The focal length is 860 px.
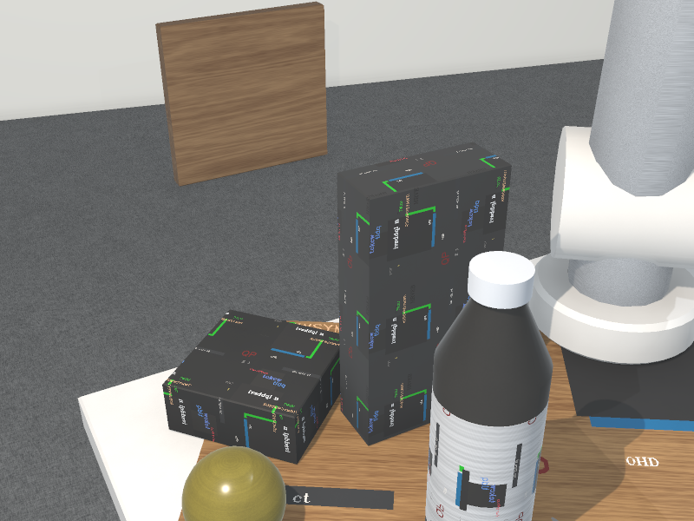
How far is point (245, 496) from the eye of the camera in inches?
17.43

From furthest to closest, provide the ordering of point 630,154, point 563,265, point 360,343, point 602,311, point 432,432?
point 563,265, point 602,311, point 630,154, point 360,343, point 432,432

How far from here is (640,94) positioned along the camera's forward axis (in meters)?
0.517

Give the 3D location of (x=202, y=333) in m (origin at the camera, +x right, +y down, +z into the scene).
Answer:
(-0.332, 0.166, 1.963)

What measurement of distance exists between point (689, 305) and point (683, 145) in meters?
0.136

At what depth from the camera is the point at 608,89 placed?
1.760ft

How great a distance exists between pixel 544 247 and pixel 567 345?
1707 mm

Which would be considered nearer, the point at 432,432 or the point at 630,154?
the point at 432,432

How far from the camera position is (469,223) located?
49.7 centimetres

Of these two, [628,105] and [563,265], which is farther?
[563,265]

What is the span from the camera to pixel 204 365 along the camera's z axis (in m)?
0.555

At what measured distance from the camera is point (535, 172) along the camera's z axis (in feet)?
8.861

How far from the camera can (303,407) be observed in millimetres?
522

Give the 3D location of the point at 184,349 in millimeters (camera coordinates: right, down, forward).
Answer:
(-363, 198, 1909)

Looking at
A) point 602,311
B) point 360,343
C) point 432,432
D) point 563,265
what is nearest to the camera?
point 432,432

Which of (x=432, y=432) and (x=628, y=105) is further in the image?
(x=628, y=105)

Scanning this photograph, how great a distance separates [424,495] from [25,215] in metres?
2.211

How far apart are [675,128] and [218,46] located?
6.925ft

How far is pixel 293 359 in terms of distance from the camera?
0.560 metres

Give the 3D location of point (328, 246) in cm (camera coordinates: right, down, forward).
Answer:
(-5.0, -3.9, 230.5)

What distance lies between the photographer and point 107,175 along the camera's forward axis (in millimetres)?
2705

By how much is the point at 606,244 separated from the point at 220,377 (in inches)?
10.83

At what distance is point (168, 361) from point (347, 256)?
1.443m
